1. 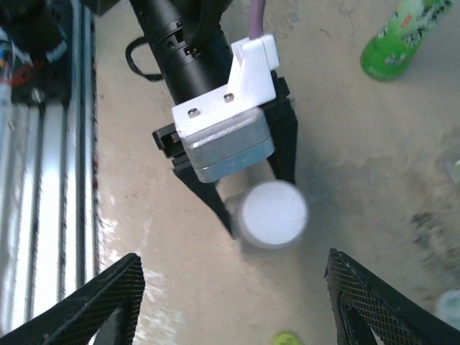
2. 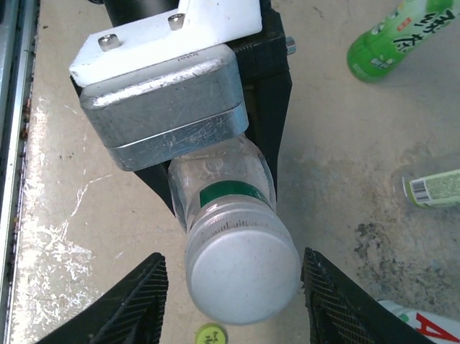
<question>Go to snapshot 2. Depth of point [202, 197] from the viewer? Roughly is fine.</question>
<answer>~121 millimeters.</answer>
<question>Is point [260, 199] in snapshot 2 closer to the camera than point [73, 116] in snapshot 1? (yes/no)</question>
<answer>Yes.</answer>
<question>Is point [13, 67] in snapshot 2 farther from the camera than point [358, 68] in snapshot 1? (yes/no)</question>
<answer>No.</answer>
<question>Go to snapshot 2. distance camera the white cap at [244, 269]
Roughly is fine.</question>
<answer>~91 millimeters.</answer>
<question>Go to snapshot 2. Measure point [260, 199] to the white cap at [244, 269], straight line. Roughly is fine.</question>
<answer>~35 millimeters.</answer>
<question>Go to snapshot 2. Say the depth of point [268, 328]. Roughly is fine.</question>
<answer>~305 millimeters.</answer>
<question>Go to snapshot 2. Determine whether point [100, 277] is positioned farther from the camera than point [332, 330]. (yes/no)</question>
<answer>Yes.</answer>
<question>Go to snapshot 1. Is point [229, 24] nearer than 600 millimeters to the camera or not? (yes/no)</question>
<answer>Yes.</answer>
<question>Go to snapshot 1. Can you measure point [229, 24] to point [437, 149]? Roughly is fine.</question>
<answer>~370 millimeters.</answer>
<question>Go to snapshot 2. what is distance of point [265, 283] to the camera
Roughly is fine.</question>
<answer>~92 millimeters.</answer>
